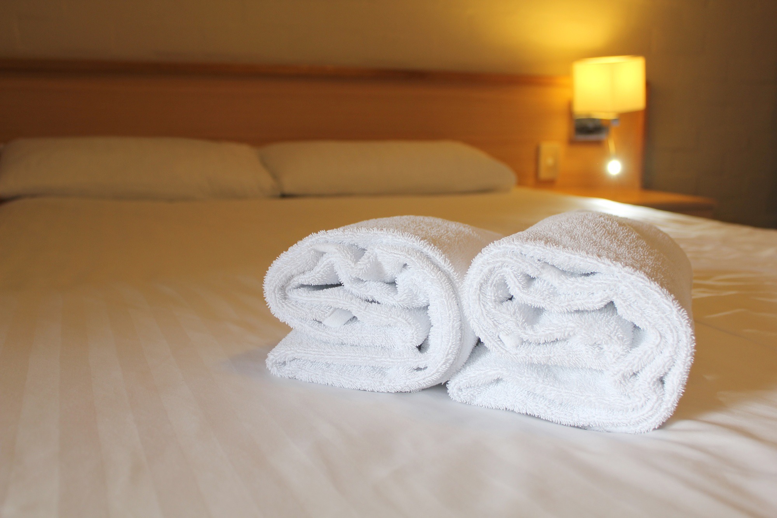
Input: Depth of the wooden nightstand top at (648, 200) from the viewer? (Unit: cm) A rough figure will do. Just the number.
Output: 240
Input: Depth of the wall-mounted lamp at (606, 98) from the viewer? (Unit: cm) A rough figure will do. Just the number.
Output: 253
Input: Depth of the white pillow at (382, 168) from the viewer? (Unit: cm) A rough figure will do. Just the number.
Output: 215
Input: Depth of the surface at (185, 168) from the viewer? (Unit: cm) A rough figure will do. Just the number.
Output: 200
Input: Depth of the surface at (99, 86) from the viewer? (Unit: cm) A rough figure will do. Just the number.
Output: 223
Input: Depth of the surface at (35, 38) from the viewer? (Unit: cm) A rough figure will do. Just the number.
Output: 219
